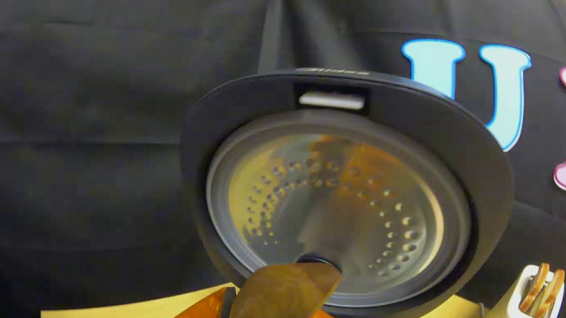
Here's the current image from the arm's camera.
**Question:** Which is at less depth: point [442, 113] or point [467, 262]?
**Answer:** Point [442, 113].

**Question:** Looking at this photo, what's the depth of point [193, 85]?
**Answer:** Around 95.4 cm.

**Question:** Give the 3D distance separating point [187, 65] and point [467, 262].
**Answer:** Around 103.5 cm.

**Question:** What's the distance from my viewpoint to point [187, 65]?
**Answer:** Around 91.0 cm.

**Question:** How far off is point [417, 122] from point [193, 85]?
**Answer:** Around 98.7 cm.

**Question:** I need to know which is nearer the camera, point [417, 122] or point [123, 148].
**Answer:** Point [417, 122].

**Question:** Depth estimate for point [343, 305], please.
**Answer:** Around 20.5 cm.

**Question:** Give an estimate of the distance between point [442, 113] and point [123, 148].
**Answer:** Around 91.9 cm.

